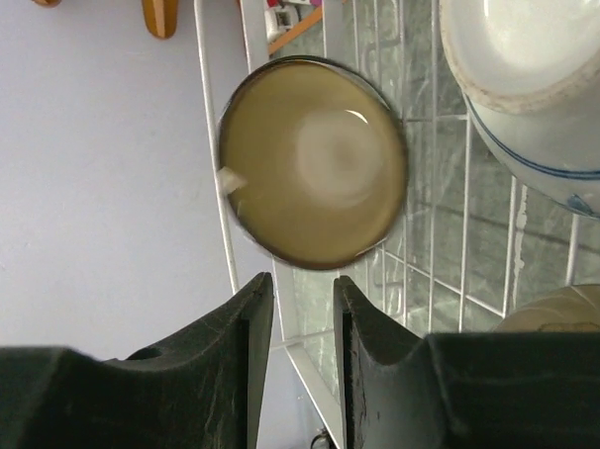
Would you say the brown tan-lined round bowl seen at <314, 150> is less than 0.036 m from the gripper's fingertips?
[a] No
[b] Yes
a
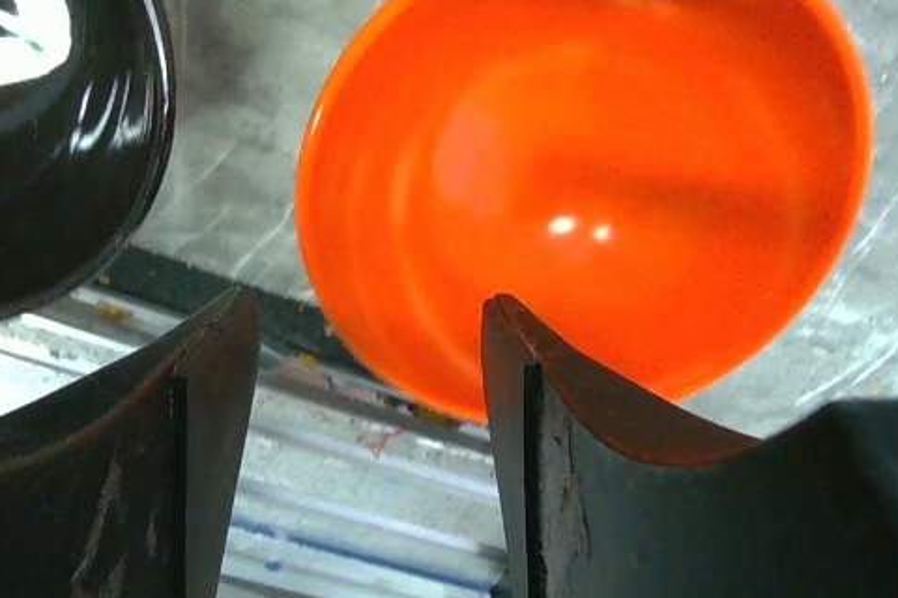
Would you say the bright orange-red bowl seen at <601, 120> is less than 0.1 m from the gripper's fingertips?
[a] Yes
[b] No
a
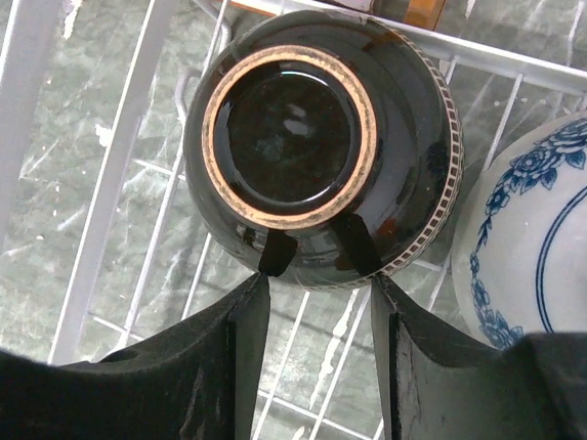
Would you say the blue-and-white bowl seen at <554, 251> is less than 0.2 m from the gripper's fingertips?
[a] Yes
[b] No
a
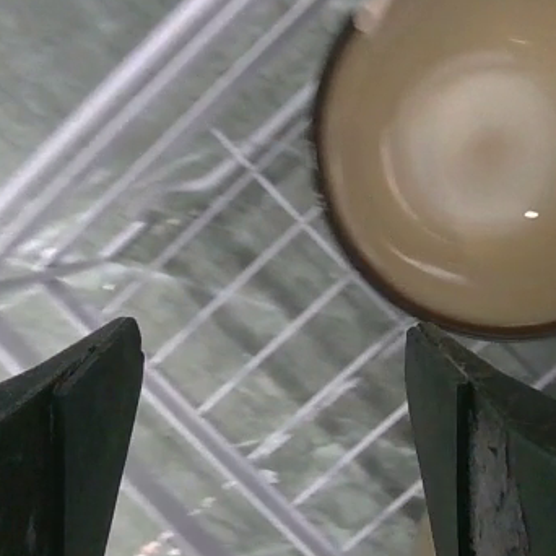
Would you say the brown tan-lined round bowl seen at <521, 104> is less than 0.059 m from the gripper's fingertips?
[a] No
[b] Yes
a
